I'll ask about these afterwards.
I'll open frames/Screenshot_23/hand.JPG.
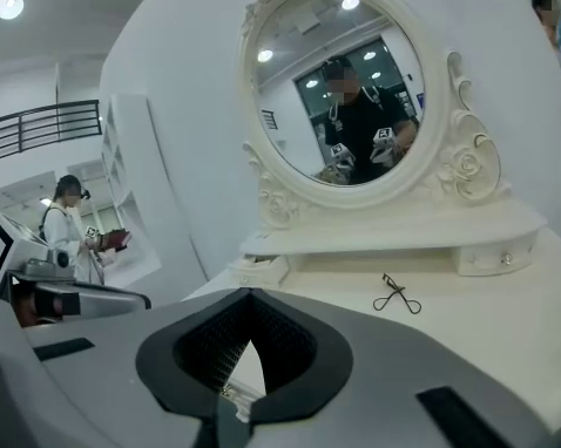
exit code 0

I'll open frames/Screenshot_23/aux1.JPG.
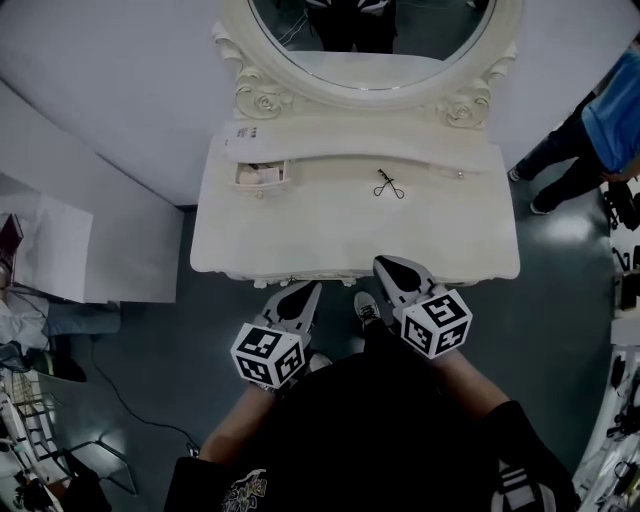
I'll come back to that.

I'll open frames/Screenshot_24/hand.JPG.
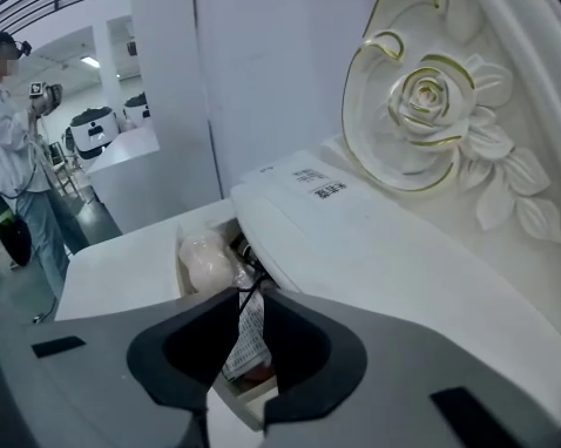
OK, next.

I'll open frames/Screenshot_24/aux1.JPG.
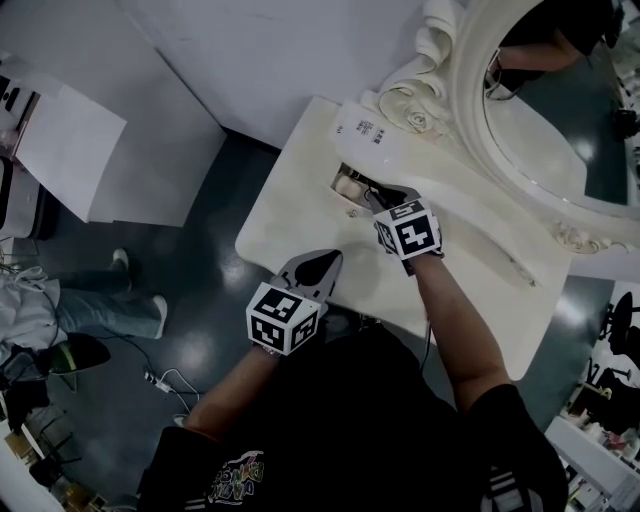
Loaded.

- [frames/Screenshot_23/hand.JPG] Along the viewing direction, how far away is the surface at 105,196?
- ~90.7 in
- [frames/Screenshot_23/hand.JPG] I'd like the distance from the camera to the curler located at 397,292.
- ~12.6 in
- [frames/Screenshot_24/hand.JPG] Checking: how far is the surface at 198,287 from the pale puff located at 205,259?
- ~0.9 in
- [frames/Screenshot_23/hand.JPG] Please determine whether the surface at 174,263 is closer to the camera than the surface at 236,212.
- nope
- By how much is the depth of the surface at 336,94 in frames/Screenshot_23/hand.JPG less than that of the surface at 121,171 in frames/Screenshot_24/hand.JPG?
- 7.1 in
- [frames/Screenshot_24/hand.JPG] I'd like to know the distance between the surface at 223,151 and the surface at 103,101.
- ~99.4 in
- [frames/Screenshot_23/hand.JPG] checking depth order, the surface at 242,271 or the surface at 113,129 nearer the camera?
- the surface at 242,271
